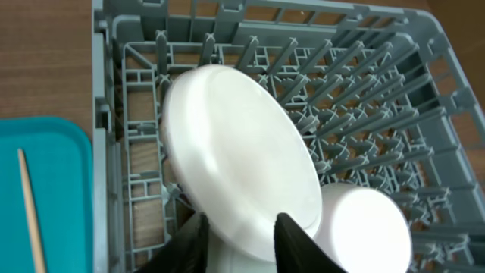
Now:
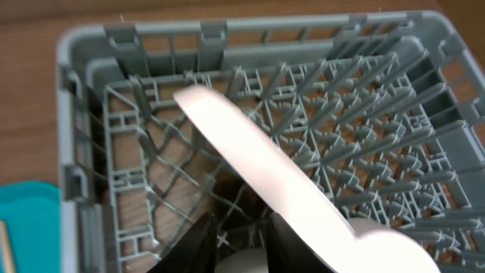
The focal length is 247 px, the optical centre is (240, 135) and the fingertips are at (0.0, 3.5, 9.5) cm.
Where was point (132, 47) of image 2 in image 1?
[158, 6]
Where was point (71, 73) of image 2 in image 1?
[102, 21]
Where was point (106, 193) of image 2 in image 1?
[122, 138]
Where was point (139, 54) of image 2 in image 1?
[163, 13]
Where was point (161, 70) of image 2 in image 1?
[177, 37]
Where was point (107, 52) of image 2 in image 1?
[134, 9]
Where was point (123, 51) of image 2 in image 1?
[148, 7]
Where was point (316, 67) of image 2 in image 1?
[320, 47]
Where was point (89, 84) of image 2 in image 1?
[113, 36]
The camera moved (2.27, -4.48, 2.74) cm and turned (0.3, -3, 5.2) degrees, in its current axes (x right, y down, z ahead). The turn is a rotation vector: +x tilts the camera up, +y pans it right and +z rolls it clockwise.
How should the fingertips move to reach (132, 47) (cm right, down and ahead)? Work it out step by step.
Match in image 1: (158, 6)
Lens distortion: small
Without the rotation = (158, 6) rotated by (-0.3, 3, -5.2) degrees = (161, 17)
Shift in y = 17 - 47 = -30 px
Pixels from centre = 17 - 135 = -118 px
Depth = (focal length · move down - pixels from centre · move ahead) / shift = (247 · (-4.48) - (-118) · 2.74) / (-30) = (-1106.56 - (-323.32)) / (-30) = -783.24 / (-30) = 26.1 cm
Right of the camera = (x - centre x) · depth / focal length = (132 - 240) · 26.1 / 247 = -11.4 cm
Down from the camera = (y - centre y) · depth / focal length = (47 - 135) · 26.1 / 247 = -9.3 cm
From the fingertips = (right, down, depth) - fingertips = (-11.4, -9.3, 26.1) - (0.0, 3.5, 9.5) = (-11.4, -12.8, 16.6) cm
Between the fingers? no
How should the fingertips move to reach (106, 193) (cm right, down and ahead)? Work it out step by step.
Match in image 1: (122, 138)
Lens distortion: small
Without the rotation = (122, 138) rotated by (-0.3, 3, -5.2) degrees = (138, 149)
Shift in y = 149 - 193 = -44 px
Pixels from centre = 149 - 135 = 14 px
Depth = (focal length · move down - pixels from centre · move ahead) / shift = (247 · (-4.48) - 14 · 2.74) / (-44) = (-1106.56 - 38.36) / (-44) = -1144.92 / (-44) = 26.0 cm
Right of the camera ≈ -14.2 cm
Down from the camera ≈ 6.2 cm
From the fingertips = (right, down, depth) - fingertips = (-14.2, 6.2, 26.0) - (0.0, 3.5, 9.5) = (-14.2, 2.7, 16.5) cm
Between the fingers? no
